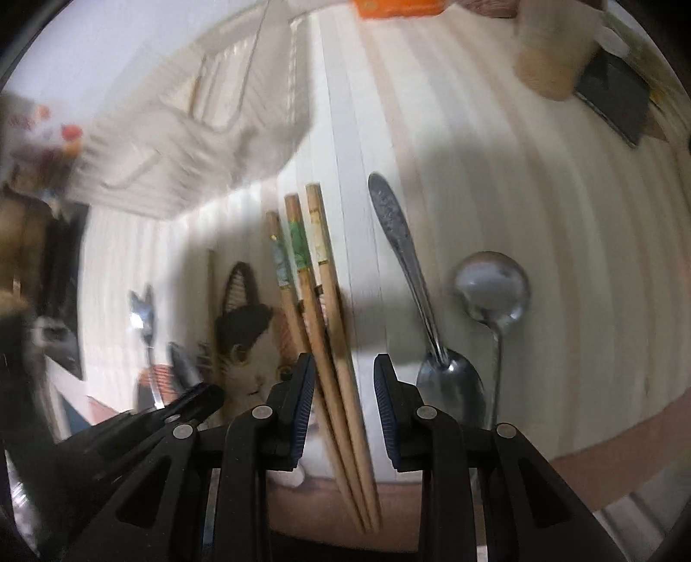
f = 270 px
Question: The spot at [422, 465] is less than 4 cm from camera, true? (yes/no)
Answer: no

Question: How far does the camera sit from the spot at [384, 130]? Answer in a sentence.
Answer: The picture puts the spot at [384, 130] at a depth of 13.2 cm.

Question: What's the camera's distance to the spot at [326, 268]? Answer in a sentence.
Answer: The camera is separated from the spot at [326, 268] by 12.8 cm.

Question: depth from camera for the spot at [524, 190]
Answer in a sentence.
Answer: The estimated depth of the spot at [524, 190] from the camera is 11.1 cm.

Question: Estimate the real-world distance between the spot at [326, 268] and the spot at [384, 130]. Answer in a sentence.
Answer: The distance from the spot at [326, 268] to the spot at [384, 130] is 9.0 cm.

